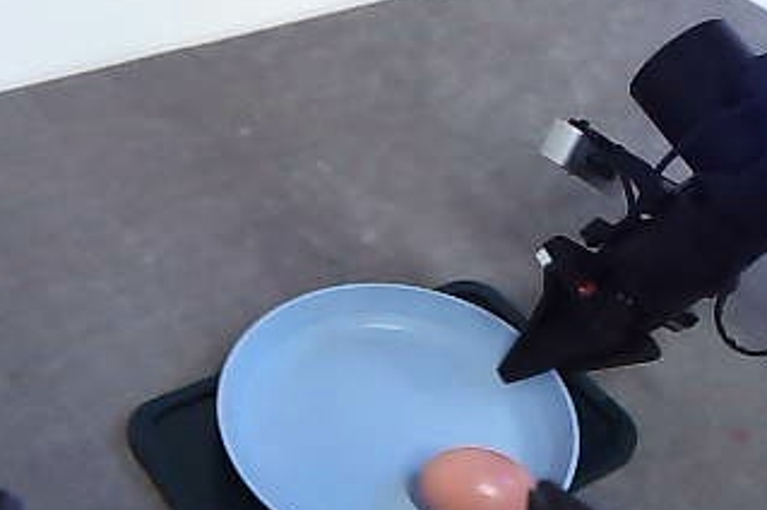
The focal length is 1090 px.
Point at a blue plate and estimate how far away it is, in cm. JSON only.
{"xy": [352, 383], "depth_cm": 67.0}
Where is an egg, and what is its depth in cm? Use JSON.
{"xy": [470, 487], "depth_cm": 58.5}
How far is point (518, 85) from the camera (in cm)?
96.6
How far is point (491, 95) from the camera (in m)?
0.948
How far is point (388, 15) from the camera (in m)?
1.040
